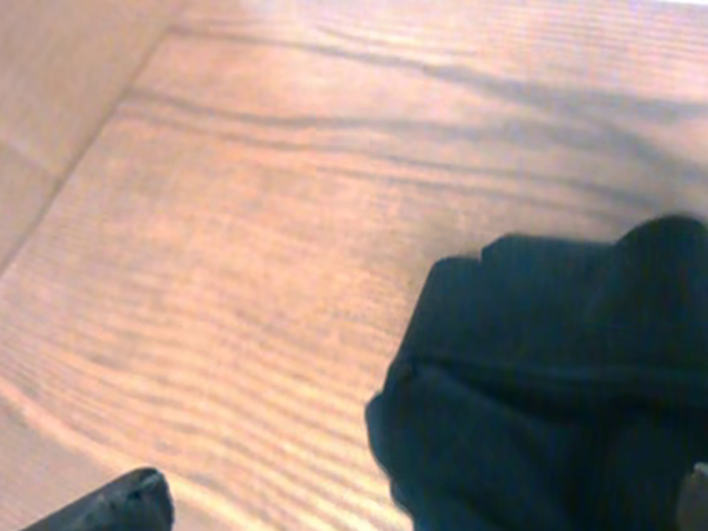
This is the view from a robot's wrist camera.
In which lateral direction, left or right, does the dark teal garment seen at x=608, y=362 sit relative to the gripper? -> right
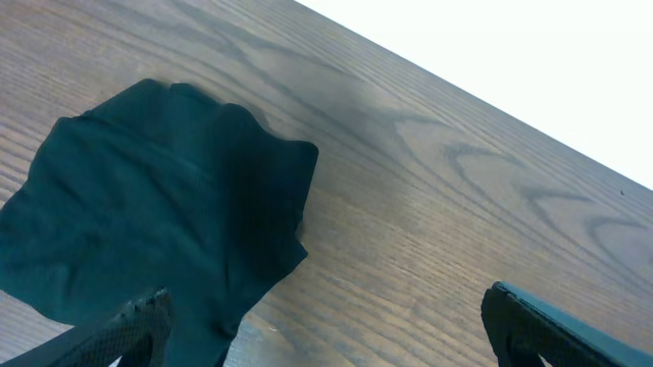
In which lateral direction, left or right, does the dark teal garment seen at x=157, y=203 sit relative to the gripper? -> left
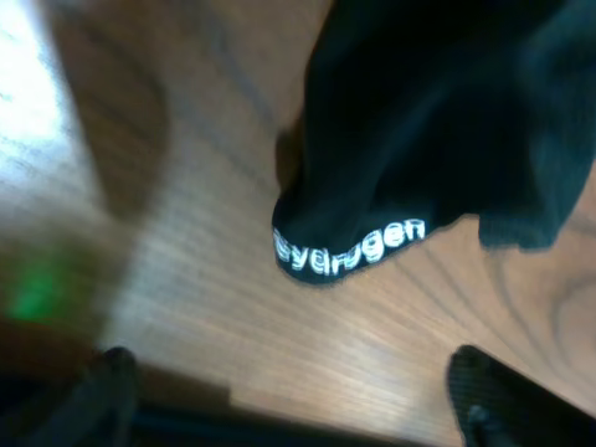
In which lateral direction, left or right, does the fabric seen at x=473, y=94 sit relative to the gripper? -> right
